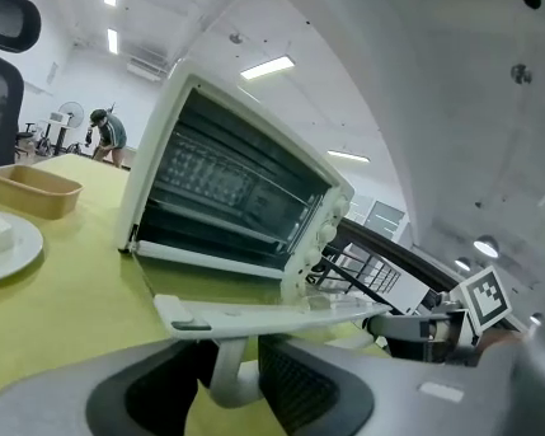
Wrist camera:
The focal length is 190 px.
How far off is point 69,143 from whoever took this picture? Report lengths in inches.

It's about 117.6 inches away.

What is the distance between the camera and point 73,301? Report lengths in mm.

I'd estimate 106 millimeters.

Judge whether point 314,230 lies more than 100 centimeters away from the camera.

no

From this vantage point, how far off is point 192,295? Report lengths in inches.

Roughly 8.9 inches from the viewpoint.

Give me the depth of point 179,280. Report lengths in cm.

The camera is 24.0 centimeters from point 179,280.

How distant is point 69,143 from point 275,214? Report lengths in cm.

They're about 584.6 centimeters apart.

